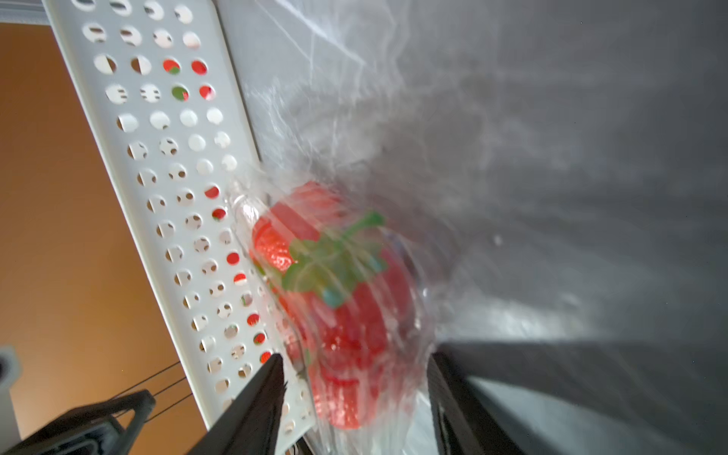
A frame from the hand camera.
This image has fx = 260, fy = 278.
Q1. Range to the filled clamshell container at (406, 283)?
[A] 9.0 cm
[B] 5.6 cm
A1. [A]

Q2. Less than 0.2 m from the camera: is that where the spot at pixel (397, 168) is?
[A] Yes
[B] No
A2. [A]

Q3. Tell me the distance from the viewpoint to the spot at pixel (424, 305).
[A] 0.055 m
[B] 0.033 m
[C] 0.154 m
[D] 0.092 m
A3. [D]

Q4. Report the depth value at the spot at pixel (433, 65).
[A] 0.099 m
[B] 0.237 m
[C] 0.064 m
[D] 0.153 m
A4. [C]

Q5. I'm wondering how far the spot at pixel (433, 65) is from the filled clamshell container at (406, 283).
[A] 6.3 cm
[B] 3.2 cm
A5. [A]

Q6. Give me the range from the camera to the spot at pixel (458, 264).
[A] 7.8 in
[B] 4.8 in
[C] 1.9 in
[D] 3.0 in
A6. [D]

